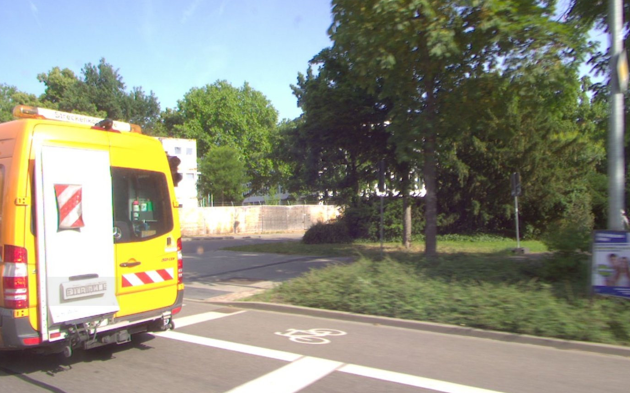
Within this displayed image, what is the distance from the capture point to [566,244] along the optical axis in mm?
8151

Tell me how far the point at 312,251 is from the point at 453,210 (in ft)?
33.6

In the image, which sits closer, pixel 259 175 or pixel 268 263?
pixel 268 263

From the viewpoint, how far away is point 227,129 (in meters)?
60.5

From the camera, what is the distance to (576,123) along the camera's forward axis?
34.6 m

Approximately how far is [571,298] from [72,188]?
22.0 ft

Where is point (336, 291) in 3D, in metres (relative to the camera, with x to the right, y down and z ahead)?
(0.38, 1.58, 7.63)

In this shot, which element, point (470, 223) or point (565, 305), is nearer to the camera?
point (565, 305)

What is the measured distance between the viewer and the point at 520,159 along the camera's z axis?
2221cm

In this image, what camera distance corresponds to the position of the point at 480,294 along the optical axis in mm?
6343

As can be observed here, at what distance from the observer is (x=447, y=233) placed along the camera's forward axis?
79.1ft

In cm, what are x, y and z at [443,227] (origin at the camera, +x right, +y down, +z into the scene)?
(667, 154, 2275)

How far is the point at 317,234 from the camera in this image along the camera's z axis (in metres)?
23.0

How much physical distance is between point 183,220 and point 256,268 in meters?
8.17

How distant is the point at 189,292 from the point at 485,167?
20748 millimetres

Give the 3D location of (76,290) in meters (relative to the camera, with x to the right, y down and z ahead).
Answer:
(-2.30, 0.88, 4.42)

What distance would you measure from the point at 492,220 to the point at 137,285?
22473 mm

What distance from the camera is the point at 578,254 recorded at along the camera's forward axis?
8065 millimetres

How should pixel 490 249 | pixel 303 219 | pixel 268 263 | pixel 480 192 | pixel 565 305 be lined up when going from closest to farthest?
pixel 565 305 → pixel 268 263 → pixel 490 249 → pixel 480 192 → pixel 303 219

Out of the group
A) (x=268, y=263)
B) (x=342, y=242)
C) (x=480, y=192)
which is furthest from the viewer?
(x=480, y=192)

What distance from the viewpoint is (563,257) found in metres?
8.19

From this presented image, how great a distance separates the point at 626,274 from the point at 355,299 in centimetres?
381

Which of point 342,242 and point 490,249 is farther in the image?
point 342,242
